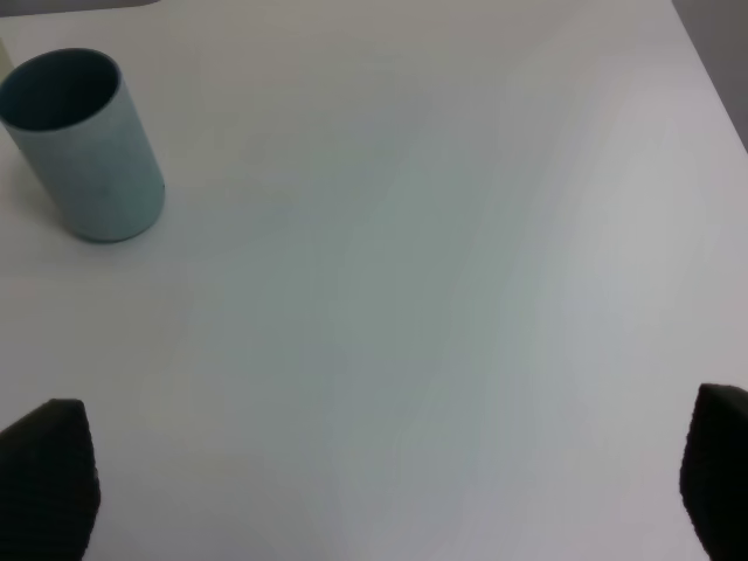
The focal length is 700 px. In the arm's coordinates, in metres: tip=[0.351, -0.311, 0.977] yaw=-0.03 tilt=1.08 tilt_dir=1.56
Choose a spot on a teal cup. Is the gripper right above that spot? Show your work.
Teal cup: pixel (68, 113)
Going straight down, the gripper lands: below the picture
Gap right in the picture ≈ -0.191 m
Gap up in the picture ≈ 0.299 m
Picture right, in the arm's axes = (cos(yaw), sin(yaw)) = (cos(-0.03), sin(-0.03)) = (1.000, -0.030)
Picture up, in the arm's axes = (-sin(yaw), cos(yaw)) = (0.030, 1.000)
Move = gap right · picture right + gap up · picture up = -0.191 · (1.000, -0.030) + 0.299 · (0.030, 1.000) = (-0.182, 0.305) m
Target = tip + move = (0.351, -0.311) + (-0.182, 0.305) = (0.169, -0.006) m
Length of the move = √((-0.182)² + 0.305²) = 0.355 m
Lined up (within 0.02 m)? 0.355 ≥ 0.02, so no
